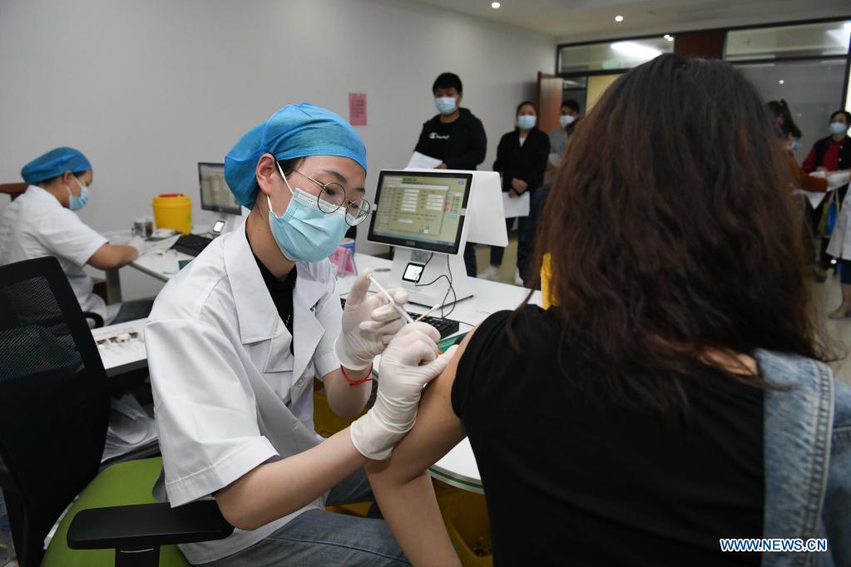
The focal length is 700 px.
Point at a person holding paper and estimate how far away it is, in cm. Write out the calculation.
Location: (452, 140)
Endpoints: (443, 73), (471, 275)
Span in pixels = √((471 - 443)² + (275 - 73)²) = 204 px
Physical span ≈ 108.2 cm
Depth = focal length · physical span / span in pixels = 700 · 108.2 / 204 = 371.3 cm
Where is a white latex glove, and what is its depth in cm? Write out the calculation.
Location: (400, 390)
Endpoints: (366, 456), (431, 326)
Span in pixels = √((431 - 366)² + (456 - 326)²) = 145 px
Physical span ≈ 19.7 cm
Depth = focal length · physical span / span in pixels = 700 · 19.7 / 145 = 95.1 cm
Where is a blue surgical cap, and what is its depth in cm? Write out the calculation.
Location: (289, 145)
Endpoints: (225, 168), (348, 124)
Span in pixels = √((348 - 225)² + (168 - 124)²) = 131 px
Physical span ≈ 21.8 cm
Depth = focal length · physical span / span in pixels = 700 · 21.8 / 131 = 116.5 cm
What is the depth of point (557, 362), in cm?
76.9
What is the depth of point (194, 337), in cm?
101.0
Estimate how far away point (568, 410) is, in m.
0.761
